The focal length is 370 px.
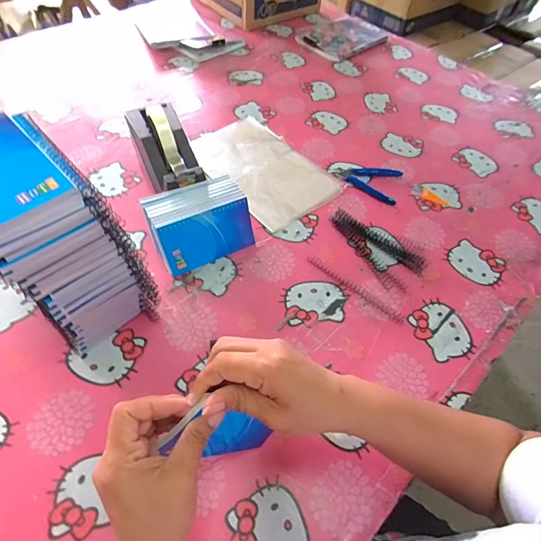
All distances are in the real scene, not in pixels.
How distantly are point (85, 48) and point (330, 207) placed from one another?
0.760 metres

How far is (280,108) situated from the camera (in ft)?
2.542

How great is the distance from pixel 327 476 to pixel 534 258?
0.461 metres

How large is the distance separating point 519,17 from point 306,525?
2.852m

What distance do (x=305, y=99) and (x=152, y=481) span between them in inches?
30.30

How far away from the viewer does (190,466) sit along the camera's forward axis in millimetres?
262

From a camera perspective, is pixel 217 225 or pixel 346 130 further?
pixel 346 130

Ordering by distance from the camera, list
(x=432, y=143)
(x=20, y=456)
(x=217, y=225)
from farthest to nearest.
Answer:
(x=432, y=143), (x=217, y=225), (x=20, y=456)

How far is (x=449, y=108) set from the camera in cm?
80.0

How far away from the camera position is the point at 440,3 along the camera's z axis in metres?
1.754

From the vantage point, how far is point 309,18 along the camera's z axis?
108.0cm

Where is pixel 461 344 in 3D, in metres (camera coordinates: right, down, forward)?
(0.254, 0.099, 0.491)

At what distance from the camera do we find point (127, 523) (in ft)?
0.779

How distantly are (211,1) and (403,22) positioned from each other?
3.490 feet

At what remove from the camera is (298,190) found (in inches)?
25.11

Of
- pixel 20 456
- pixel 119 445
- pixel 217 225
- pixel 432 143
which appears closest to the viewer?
pixel 119 445

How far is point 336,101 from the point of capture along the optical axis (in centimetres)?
81.0

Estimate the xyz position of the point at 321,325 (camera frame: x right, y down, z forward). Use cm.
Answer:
(6.9, 7.3, 49.6)

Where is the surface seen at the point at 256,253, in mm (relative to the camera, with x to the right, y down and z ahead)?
(-20, -25, 557)

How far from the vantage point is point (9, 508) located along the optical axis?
1.218 feet

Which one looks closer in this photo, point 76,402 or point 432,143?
point 76,402

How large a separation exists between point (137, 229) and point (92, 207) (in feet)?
0.860

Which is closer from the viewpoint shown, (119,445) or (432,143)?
(119,445)
